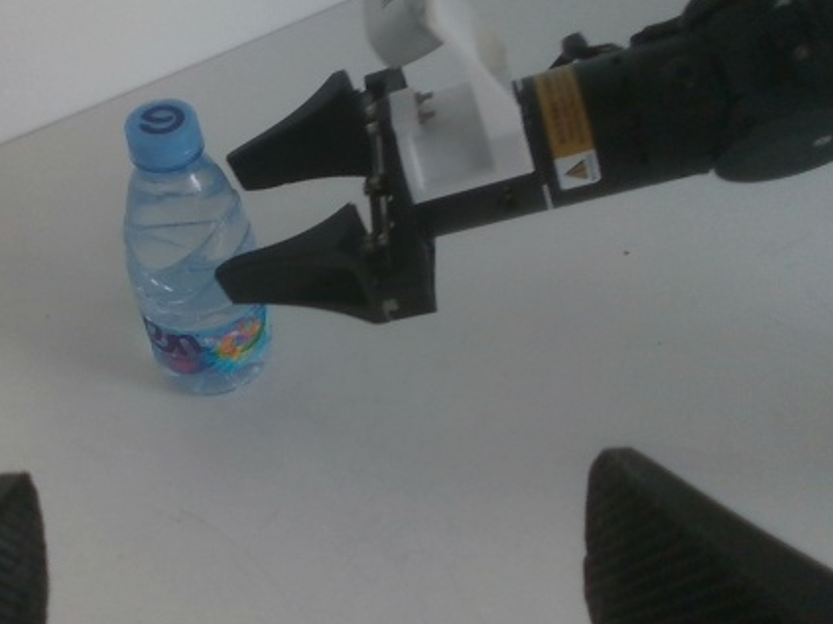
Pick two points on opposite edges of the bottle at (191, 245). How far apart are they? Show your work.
Physical size: about 6.2 cm
Edges: (126, 258), (252, 235)
Size in the image = sqrt((252 - 126)^2 + (258 - 235)^2) = 128 px
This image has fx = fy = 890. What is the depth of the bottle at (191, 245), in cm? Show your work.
Distance from the camera = focal length * physical size / size in the image = 890 * 6.2 / 128 = 43.1 cm
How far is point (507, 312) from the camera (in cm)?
50.9
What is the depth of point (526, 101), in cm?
33.8
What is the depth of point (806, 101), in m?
0.311
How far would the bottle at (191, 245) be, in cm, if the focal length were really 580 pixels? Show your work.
Distance from the camera = focal length * physical size / size in the image = 580 * 6.2 / 128 = 28.1 cm
